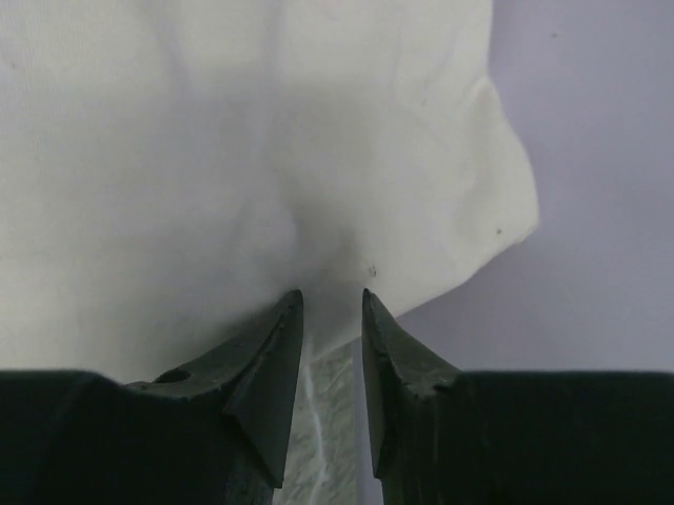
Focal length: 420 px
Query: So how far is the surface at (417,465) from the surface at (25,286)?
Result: Around 102 mm.
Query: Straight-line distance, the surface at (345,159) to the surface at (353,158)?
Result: Around 3 mm.
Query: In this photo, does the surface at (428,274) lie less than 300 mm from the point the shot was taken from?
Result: Yes.
